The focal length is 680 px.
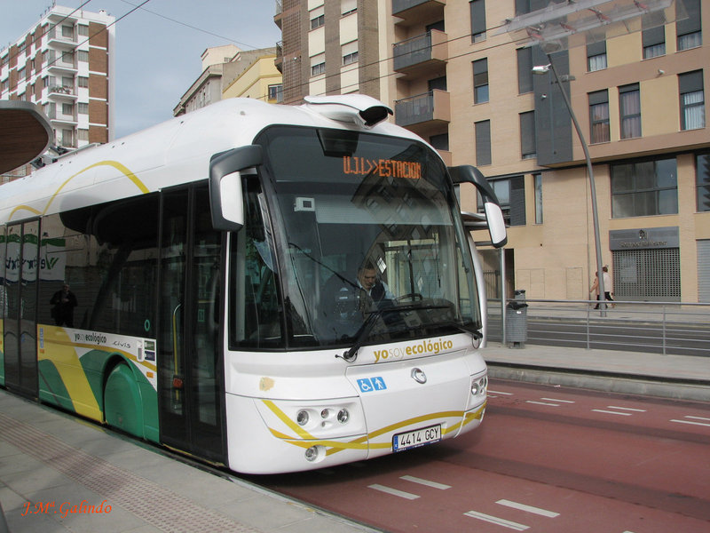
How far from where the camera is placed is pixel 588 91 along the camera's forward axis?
29.8 meters

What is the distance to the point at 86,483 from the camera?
5.49 metres

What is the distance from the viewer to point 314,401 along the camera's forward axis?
520cm

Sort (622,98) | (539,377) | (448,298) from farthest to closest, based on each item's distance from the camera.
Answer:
(622,98) → (539,377) → (448,298)

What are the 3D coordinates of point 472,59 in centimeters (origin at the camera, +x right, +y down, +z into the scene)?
(603, -1063, 3494)

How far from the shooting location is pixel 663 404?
9750 mm

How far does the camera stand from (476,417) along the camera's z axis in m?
6.30

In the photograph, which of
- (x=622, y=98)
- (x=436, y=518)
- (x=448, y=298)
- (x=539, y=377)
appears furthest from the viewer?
(x=622, y=98)

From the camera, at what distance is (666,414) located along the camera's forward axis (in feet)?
29.5

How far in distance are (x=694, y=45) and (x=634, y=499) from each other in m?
26.6

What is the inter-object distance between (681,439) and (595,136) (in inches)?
968

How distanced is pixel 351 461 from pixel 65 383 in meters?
4.83

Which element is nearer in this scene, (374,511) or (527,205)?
(374,511)

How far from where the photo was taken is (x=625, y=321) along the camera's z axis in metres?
13.9

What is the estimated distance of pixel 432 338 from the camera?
5965 mm

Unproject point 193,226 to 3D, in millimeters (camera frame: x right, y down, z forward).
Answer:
(-1460, -364, 6141)

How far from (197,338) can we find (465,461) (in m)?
2.82

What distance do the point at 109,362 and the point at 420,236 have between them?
12.2 ft

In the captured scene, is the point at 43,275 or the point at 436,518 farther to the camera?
the point at 43,275

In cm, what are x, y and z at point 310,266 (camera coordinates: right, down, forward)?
(-36, 0, 540)

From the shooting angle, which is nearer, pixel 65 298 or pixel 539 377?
pixel 65 298

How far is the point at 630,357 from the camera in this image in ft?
43.1

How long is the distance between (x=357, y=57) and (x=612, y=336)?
3036 cm
